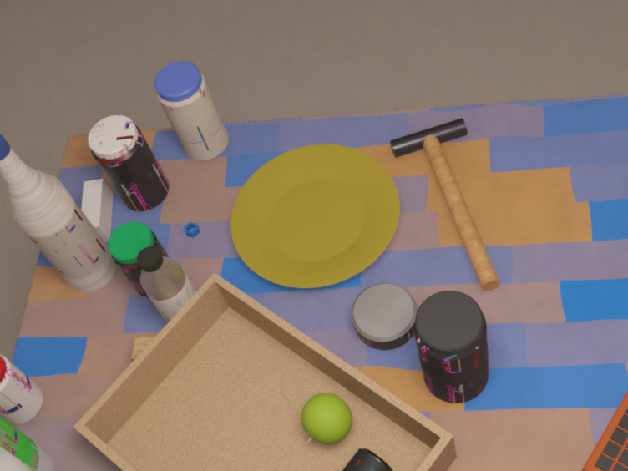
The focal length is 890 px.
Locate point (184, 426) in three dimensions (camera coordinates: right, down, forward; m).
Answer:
(-0.165, 0.245, 1.143)

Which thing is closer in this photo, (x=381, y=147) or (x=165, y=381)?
(x=165, y=381)

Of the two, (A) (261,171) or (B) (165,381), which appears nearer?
(B) (165,381)

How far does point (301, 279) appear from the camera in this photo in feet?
3.98

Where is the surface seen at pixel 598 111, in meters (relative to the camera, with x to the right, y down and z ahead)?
(0.412, -0.180, 1.288)

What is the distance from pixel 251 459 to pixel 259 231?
13.06 inches

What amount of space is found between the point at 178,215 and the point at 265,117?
0.94 meters

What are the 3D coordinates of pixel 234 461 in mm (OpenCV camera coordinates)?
(-99, 280, 1105)

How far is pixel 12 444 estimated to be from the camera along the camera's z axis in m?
1.06

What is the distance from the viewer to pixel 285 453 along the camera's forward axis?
1.10 m

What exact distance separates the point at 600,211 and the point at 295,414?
0.49m

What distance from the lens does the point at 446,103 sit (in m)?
2.14

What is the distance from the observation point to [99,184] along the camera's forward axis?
1.33 metres

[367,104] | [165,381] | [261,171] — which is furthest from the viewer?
[367,104]

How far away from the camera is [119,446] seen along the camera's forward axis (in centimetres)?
114.5

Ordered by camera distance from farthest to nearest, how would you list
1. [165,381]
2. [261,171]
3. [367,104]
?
1. [367,104]
2. [261,171]
3. [165,381]

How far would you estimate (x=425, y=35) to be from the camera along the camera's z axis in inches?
89.44

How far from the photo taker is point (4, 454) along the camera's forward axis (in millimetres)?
958

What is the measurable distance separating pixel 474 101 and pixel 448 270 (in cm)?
102.4

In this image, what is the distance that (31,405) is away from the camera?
3.848 feet

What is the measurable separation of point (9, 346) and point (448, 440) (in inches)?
51.48

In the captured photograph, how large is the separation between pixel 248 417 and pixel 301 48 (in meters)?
1.40
